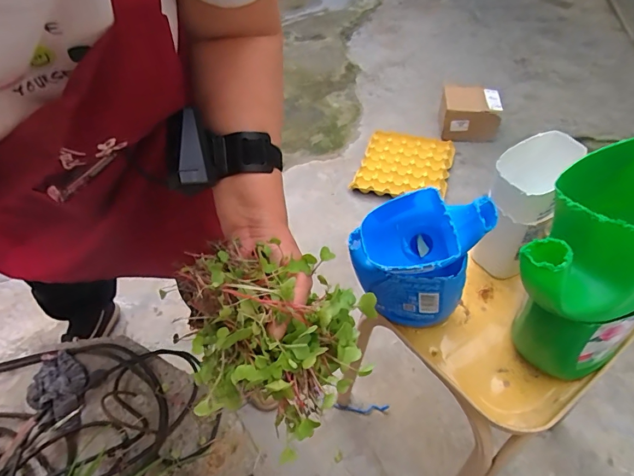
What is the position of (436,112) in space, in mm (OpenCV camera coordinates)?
(470, -491, 1574)

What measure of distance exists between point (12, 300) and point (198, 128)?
1.178m

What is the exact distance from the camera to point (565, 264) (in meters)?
0.276

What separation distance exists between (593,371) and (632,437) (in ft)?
1.773

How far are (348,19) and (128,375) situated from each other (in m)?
2.206

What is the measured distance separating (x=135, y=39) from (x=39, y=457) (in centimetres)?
61.7

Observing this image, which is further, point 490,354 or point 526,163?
point 490,354

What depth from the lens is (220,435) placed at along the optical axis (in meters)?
0.599

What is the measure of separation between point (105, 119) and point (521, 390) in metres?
0.481

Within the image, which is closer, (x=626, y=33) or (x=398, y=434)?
(x=398, y=434)

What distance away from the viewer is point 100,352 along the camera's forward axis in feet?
2.325

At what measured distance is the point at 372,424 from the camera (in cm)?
86.4

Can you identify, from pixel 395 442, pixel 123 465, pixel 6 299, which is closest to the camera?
pixel 123 465

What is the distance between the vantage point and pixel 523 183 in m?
0.416

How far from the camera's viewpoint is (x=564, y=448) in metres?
0.800

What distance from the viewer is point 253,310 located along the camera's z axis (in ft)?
1.011

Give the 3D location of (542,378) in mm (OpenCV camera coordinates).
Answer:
(260, 161, 456)

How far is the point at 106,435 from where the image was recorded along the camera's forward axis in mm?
620

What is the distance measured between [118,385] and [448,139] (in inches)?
48.06

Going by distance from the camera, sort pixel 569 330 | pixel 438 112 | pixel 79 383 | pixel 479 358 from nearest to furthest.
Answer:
pixel 569 330
pixel 479 358
pixel 79 383
pixel 438 112

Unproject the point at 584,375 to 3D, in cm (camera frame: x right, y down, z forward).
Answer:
(30.3, 15.5, 44.7)

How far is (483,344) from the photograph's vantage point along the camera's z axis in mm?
489

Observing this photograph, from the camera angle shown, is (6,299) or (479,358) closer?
(479,358)
